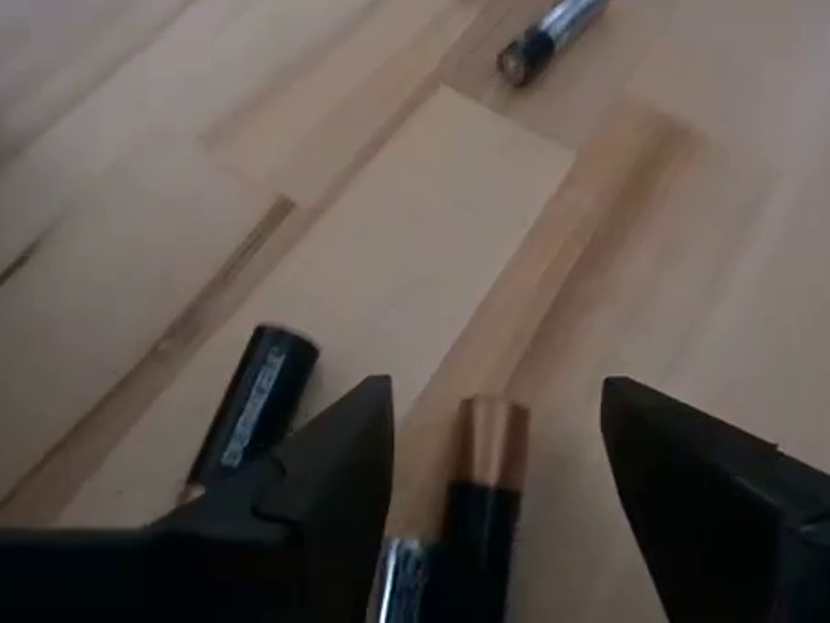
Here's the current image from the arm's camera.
how should the end effector move to reach the dark battery at <251, 404>, relative to itself
(Unit: inches)
=> Shift 1.8 in left, 0.0 in down and 0.0 in forward.
What side-to-side motion aligns the claw with the copper-ended battery at <468, 512>? (Unit: inches)
=> 0.2 in left, approximately.
What vertical jog, in the tool frame, puts the fingertips in line with the copper-ended battery at <468, 512>? (Unit: inches)
=> Target offset 0.7 in down.
